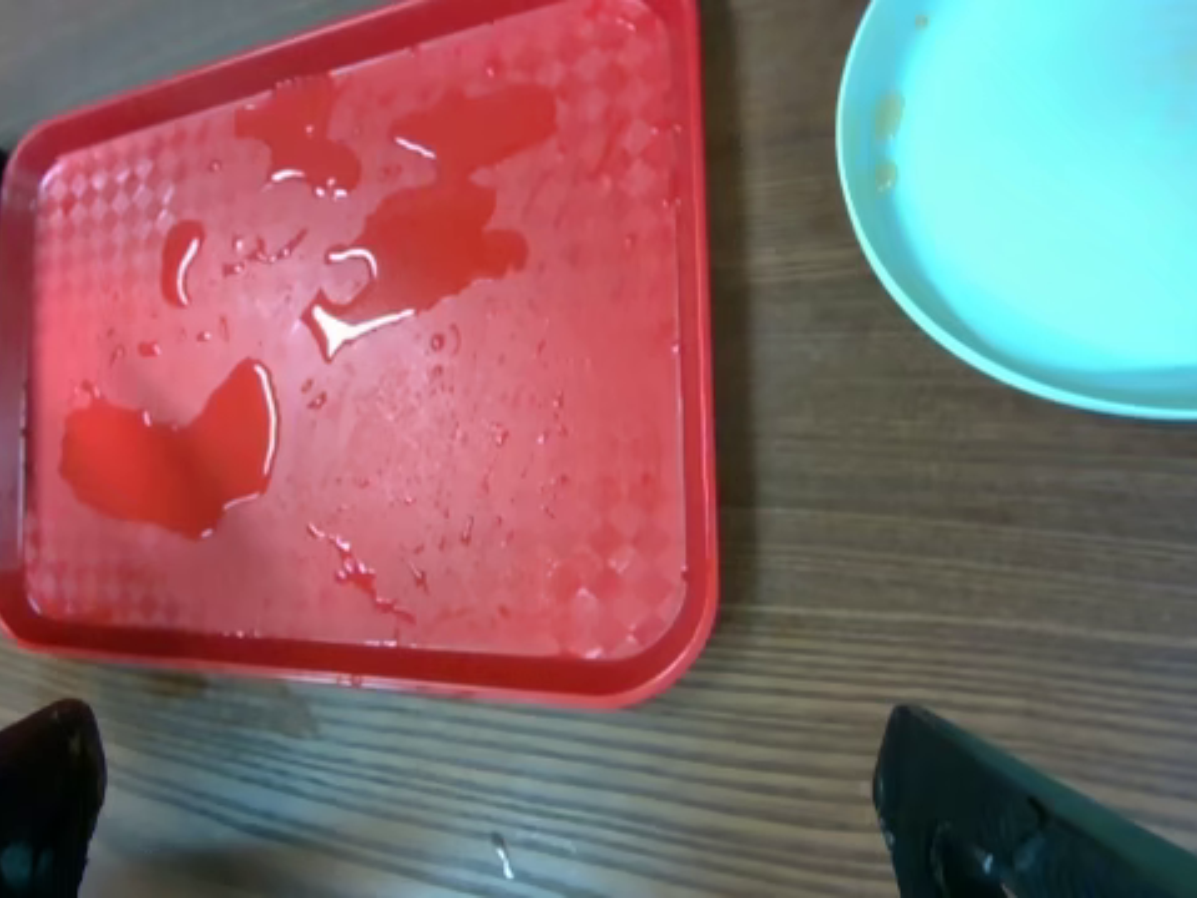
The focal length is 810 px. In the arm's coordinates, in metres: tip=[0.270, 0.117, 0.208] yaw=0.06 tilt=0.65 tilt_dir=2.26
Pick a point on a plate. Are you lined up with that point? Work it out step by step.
Plate: pixel (1096, 203)
Where the gripper would land if it went straight down: (737, 592)
Error right in the image: about 0.112 m
Error up in the image: about 0.124 m
Image right, in the arm's axes = (cos(yaw), sin(yaw)) = (cos(0.06), sin(0.06)) = (0.998, 0.060)
Image up, in the arm's axes = (-sin(yaw), cos(yaw)) = (-0.060, 0.998)
Move = error right * image right + error up * image up = 0.112 * (0.998, 0.060) + 0.124 * (-0.060, 0.998) = (0.104, 0.130) m
New position = tip + move = (0.270, 0.117) + (0.104, 0.130) = (0.374, 0.247) m
Distance to move = sqrt(0.104^2 + 0.130^2) = 0.166 m
Lined up (within 0.02 m)? 0.166 >= 0.02, so no
